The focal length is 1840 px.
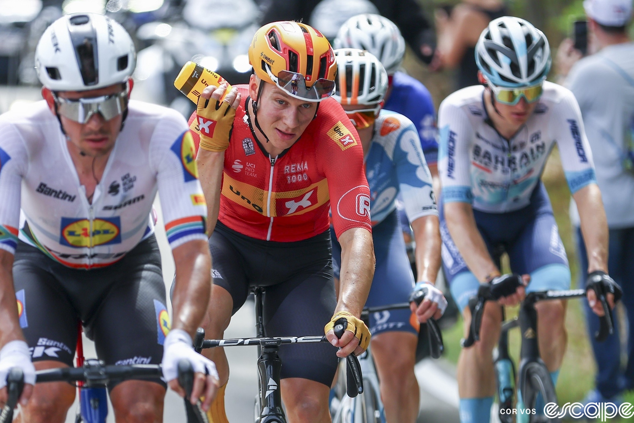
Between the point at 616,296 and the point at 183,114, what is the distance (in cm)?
1428

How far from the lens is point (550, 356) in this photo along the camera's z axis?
10977 mm

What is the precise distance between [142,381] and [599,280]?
139 inches

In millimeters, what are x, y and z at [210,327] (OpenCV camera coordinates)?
(-496, 542, 8570)

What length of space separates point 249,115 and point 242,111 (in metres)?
0.10

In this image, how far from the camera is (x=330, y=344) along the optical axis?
27.5 feet

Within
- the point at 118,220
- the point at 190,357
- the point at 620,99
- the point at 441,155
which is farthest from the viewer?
the point at 620,99

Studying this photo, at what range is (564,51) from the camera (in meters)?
17.3

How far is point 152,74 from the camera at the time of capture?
91.0 ft

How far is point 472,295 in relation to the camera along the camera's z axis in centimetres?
1146

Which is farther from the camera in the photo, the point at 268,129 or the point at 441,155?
the point at 441,155

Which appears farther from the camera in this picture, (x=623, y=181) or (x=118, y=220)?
(x=623, y=181)

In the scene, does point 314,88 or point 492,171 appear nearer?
point 314,88

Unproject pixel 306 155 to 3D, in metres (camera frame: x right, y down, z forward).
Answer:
(-0.05, -0.27, 9.05)

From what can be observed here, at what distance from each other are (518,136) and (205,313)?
4.84 m

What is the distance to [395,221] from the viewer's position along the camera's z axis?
11.7m

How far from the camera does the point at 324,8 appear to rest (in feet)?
65.1

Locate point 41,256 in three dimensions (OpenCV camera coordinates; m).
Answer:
(-1.23, 0.20, 8.25)

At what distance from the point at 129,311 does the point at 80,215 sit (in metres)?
0.46

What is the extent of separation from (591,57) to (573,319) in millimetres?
5463

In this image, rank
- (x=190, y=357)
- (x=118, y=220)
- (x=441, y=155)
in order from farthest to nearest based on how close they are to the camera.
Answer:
(x=441, y=155)
(x=118, y=220)
(x=190, y=357)

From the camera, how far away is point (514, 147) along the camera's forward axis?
11.5 m

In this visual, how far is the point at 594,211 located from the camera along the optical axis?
11.0 meters
